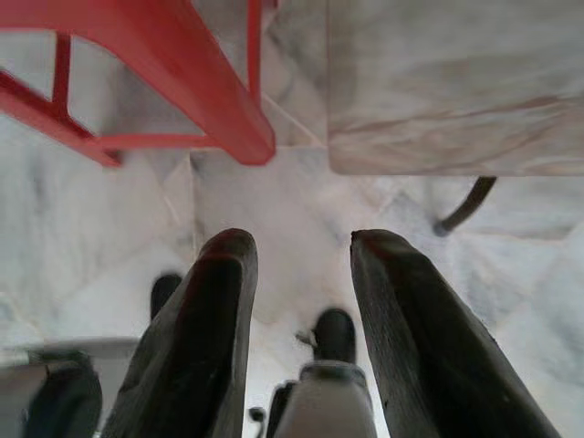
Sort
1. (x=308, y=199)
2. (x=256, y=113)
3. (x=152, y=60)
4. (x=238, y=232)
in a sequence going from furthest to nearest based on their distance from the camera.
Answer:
(x=308, y=199) > (x=256, y=113) > (x=152, y=60) > (x=238, y=232)

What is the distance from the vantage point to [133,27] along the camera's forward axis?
0.287 m

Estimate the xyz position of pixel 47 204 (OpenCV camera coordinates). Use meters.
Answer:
(-0.473, -0.021, 0.715)

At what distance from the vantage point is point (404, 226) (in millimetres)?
645

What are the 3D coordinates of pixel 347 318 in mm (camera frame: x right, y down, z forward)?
(100, 181, 641)

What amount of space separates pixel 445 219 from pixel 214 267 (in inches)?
24.13

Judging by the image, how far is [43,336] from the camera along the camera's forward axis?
27.61 inches

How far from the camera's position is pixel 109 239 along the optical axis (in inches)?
27.49

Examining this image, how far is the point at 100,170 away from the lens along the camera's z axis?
0.708m

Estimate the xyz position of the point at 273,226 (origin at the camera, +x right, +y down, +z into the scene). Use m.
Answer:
(-0.031, 0.021, 0.670)

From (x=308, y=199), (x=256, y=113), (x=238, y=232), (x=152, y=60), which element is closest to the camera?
(x=238, y=232)

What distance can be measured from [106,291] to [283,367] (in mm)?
361

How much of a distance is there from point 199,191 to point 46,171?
0.314m

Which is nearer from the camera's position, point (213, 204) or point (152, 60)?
point (152, 60)

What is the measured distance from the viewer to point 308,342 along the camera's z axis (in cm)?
65.0

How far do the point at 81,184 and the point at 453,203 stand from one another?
0.693m

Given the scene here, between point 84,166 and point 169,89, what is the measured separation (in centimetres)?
43.3

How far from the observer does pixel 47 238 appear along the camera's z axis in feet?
2.335

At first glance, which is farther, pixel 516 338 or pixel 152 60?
pixel 516 338

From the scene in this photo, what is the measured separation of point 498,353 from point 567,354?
2.373ft

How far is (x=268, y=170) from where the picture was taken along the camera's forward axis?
0.676 meters

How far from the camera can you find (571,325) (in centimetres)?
60.7

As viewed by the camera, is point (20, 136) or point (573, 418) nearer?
point (573, 418)
